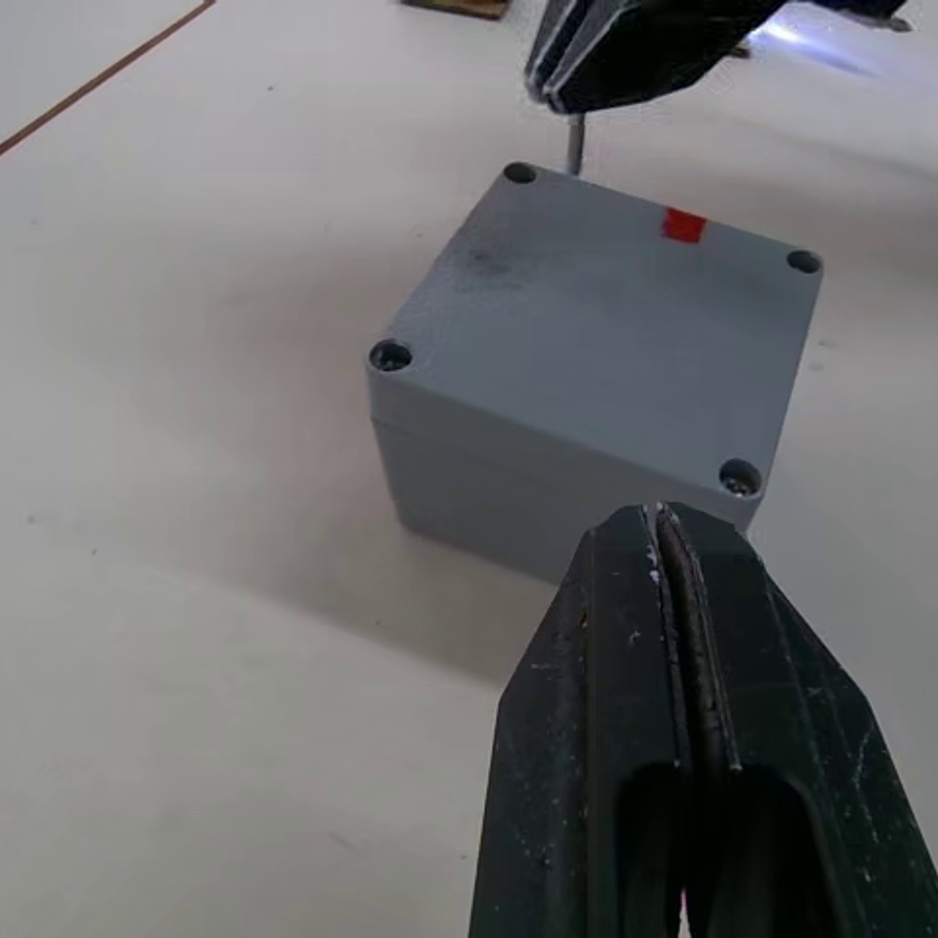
<question>What gripper opening do I need for the box at pixel [589, 360]? Round it.</question>
<answer>7 cm.</answer>
